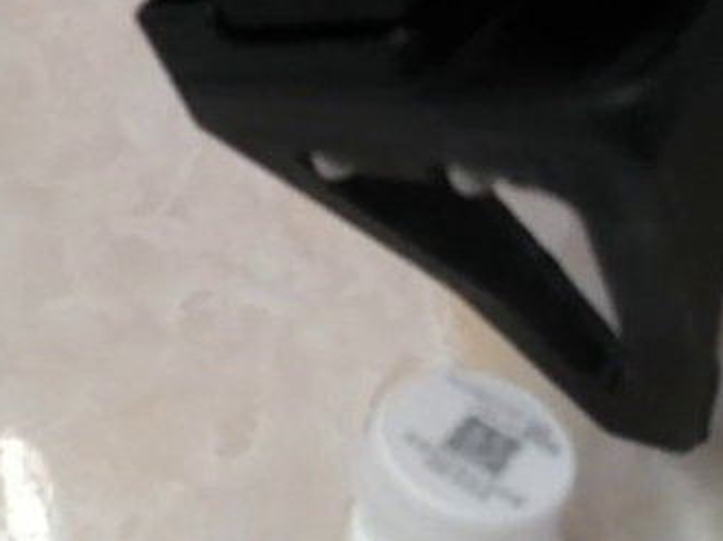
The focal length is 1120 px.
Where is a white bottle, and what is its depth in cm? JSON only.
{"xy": [467, 469], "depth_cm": 12.6}
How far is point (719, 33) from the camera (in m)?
0.09
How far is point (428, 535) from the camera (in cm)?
12.4
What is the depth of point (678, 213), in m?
0.10
